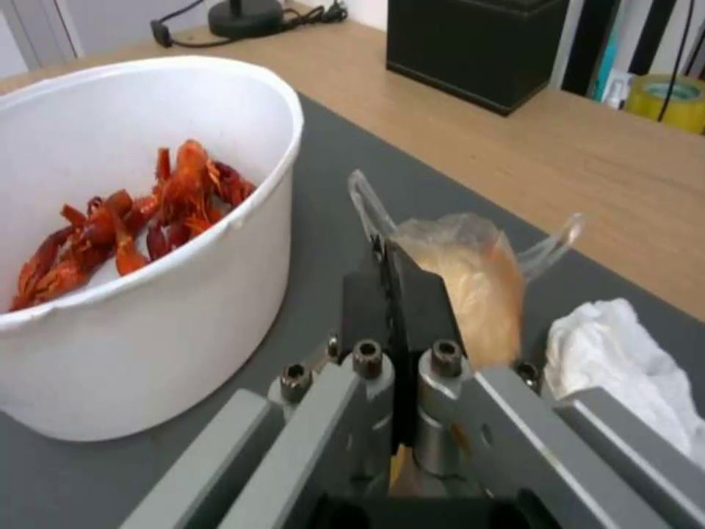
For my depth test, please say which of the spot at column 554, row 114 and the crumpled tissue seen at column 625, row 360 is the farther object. The spot at column 554, row 114 is farther.
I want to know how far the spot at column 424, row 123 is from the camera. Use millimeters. 436 mm, roughly.
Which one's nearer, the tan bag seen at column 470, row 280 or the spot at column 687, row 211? The tan bag seen at column 470, row 280, I think.
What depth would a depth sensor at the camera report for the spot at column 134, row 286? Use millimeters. Its depth is about 135 mm.
